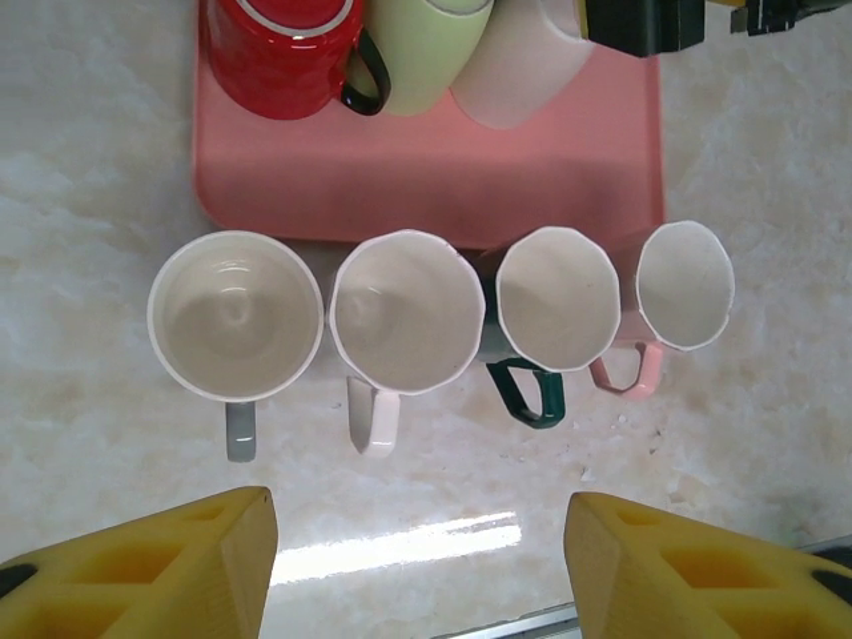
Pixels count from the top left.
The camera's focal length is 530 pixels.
**Question:** Which way in the image, up or down, should the robot move the white mug at (234, 302) to put it at the pink tray at (336, 176)?
**Answer:** up

**Question:** which way does the red mug at (282, 72) need to move to get to the green mug at (549, 285)? left or right?
**Answer:** right

**Question:** State whether the grey handle lies to the right or left of the green mug at (549, 285) as seen in the image.
**Answer:** left

